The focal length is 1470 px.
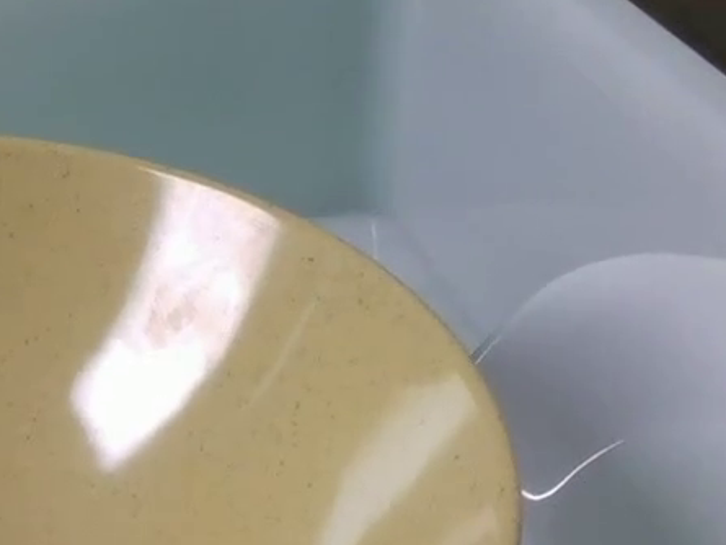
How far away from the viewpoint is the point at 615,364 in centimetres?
36.3

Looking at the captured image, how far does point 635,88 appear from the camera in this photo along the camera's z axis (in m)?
0.447

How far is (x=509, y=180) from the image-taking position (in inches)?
21.02

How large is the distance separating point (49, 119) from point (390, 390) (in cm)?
34.0

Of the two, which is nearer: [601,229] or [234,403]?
[234,403]

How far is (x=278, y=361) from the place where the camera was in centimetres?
31.3

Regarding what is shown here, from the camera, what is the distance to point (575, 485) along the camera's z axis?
1.156ft

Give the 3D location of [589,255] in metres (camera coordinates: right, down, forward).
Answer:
(0.071, -0.005, 0.484)

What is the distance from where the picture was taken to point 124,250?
336 mm

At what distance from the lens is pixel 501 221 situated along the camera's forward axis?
0.545 metres

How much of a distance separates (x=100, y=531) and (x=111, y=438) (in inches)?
0.85

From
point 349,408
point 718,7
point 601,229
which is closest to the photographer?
point 349,408

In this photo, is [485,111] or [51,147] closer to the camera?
[51,147]

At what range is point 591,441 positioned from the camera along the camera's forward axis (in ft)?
1.176

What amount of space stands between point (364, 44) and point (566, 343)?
27.9cm

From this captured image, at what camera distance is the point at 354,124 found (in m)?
0.636

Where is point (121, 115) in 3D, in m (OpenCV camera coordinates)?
(-0.098, -0.065, 0.600)

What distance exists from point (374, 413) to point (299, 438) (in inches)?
0.82

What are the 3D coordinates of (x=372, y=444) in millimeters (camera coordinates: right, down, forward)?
(2, 33, 286)

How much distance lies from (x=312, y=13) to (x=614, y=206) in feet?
0.618

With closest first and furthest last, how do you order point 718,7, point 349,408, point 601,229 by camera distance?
point 349,408 < point 601,229 < point 718,7

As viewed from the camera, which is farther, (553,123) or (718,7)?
(718,7)

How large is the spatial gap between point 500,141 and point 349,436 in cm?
26.3
